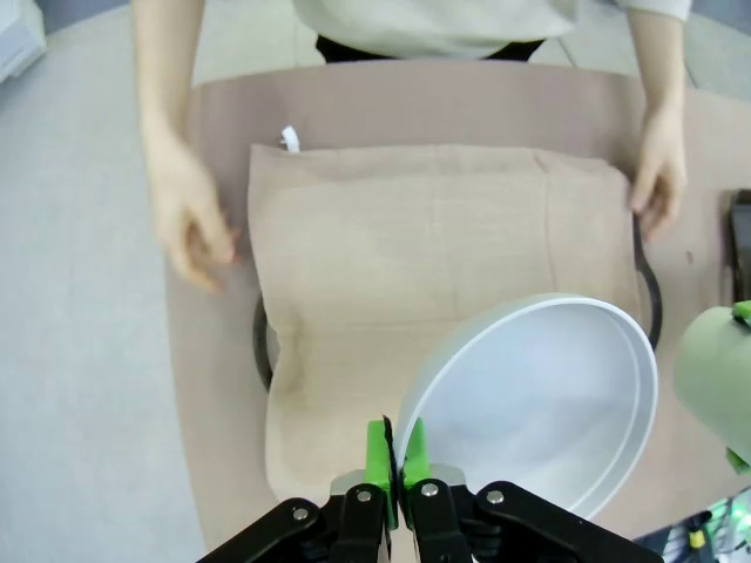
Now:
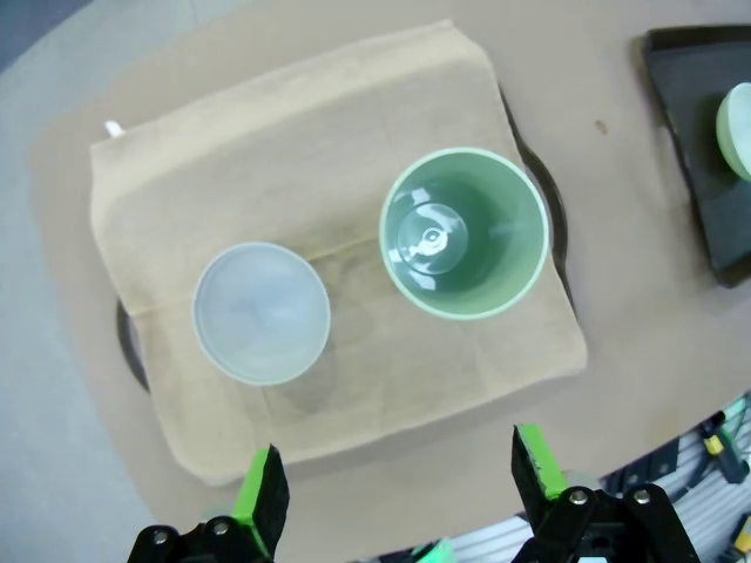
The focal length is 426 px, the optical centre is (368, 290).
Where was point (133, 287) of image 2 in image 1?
[278, 302]
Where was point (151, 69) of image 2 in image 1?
[342, 100]
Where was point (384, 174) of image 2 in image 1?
[534, 262]
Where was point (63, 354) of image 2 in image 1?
[167, 348]
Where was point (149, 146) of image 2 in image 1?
[329, 172]
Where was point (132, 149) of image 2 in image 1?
[304, 167]
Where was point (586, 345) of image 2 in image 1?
hidden
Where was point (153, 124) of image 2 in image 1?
[336, 153]
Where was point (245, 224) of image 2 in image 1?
[412, 274]
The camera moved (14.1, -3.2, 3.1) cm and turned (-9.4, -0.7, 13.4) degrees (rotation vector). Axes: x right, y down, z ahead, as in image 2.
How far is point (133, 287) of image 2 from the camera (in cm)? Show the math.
Same point in image 1: (278, 302)
Lens distortion: too large to triangulate
Depth by eye ≈ 36.5 cm
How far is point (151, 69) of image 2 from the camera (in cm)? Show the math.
Same point in image 1: (342, 100)
Lens distortion: too large to triangulate
Depth by eye ≈ 34.7 cm
